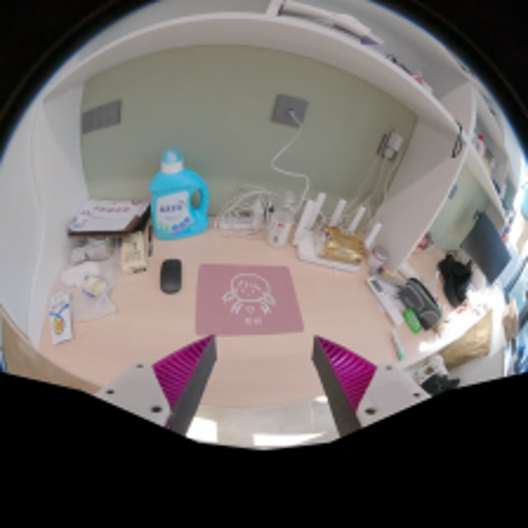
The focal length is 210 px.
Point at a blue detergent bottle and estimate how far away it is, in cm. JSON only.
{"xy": [175, 201], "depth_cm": 51.2}
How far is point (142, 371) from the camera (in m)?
0.086
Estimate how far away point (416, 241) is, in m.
0.546
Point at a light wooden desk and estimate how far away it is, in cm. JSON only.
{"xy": [142, 319], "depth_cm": 41.4}
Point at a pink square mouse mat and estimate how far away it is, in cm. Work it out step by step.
Location: (246, 298)
Opposite edges: (196, 300), (295, 300)
Apparent span = 295 - 196 = 99 px
True span: about 25.6 cm
Distance from the camera = focal length * true span / apparent span = 210 * 25.6 / 99 = 54.3 cm
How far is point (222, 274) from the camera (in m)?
0.555
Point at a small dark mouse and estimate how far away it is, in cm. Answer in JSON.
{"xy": [168, 274], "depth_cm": 48.8}
